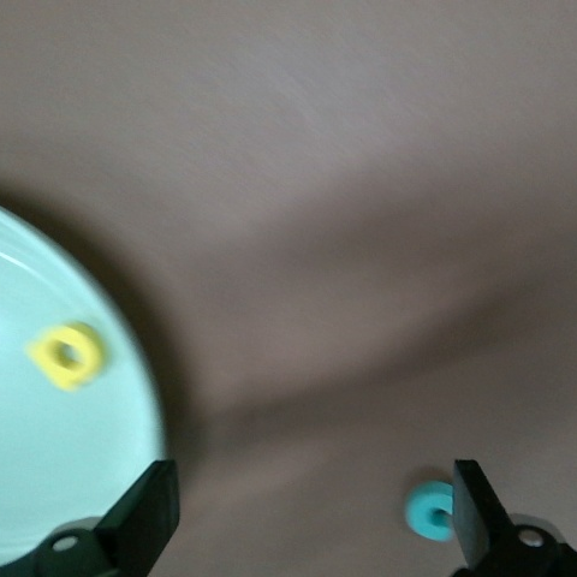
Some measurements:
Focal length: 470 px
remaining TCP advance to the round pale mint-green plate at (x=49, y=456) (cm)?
3.7 cm
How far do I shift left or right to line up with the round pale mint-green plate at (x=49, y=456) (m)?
0.120 m to the left
